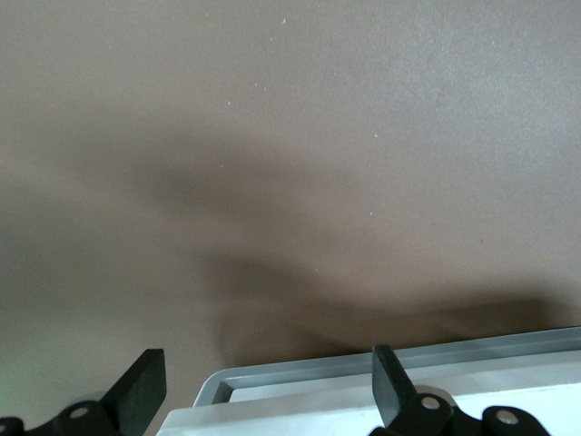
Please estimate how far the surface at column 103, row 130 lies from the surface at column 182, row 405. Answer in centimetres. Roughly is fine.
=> 21 cm
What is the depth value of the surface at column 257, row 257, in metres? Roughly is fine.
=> 0.23 m
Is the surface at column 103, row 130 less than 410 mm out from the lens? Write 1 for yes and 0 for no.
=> 1
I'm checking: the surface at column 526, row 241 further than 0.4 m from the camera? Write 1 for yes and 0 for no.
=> 0
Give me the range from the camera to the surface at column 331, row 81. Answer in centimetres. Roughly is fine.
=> 19 cm
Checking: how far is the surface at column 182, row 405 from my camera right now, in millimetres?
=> 273 mm
